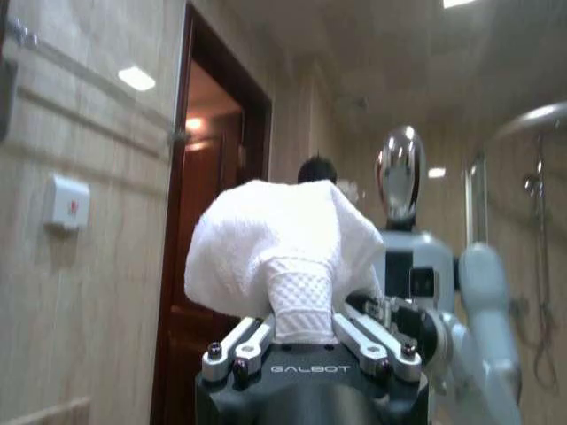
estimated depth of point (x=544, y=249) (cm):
210.8
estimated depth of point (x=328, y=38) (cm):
175.1
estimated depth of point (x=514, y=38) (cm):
167.0
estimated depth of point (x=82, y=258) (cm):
87.1
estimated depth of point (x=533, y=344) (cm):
199.5
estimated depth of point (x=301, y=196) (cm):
19.9
